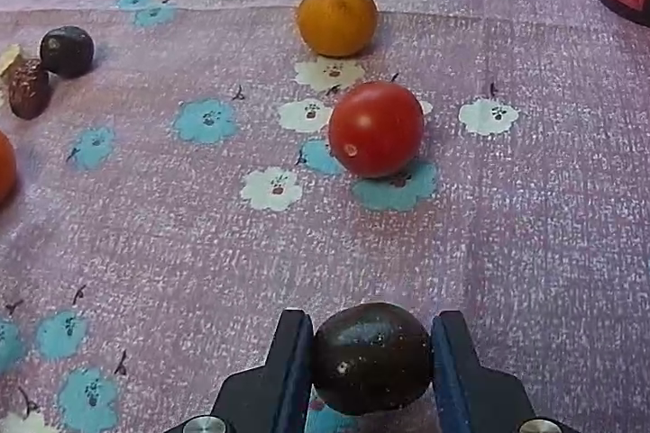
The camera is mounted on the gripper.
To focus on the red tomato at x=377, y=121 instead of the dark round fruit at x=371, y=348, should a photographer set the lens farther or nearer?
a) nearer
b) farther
b
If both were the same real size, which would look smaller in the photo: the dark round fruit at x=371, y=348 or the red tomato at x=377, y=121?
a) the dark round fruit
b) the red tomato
b
